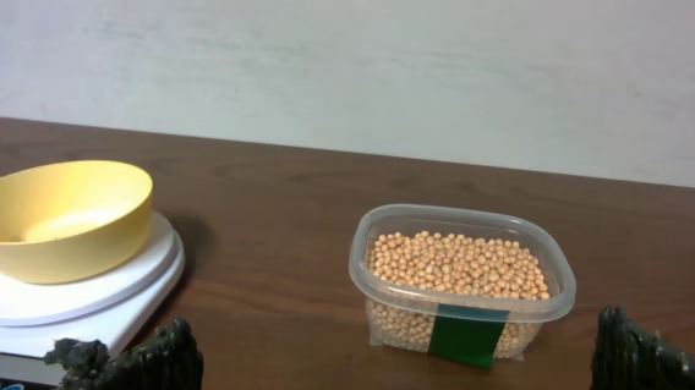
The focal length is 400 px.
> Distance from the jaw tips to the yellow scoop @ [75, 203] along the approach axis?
I'd say 23.1 centimeters.
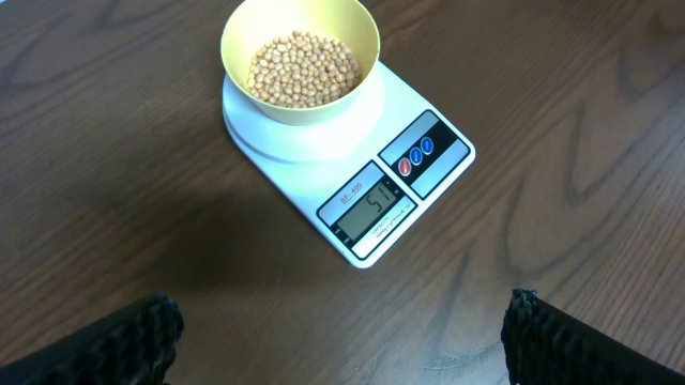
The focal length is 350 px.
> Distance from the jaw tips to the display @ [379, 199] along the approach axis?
I'd say 18.6 centimeters.
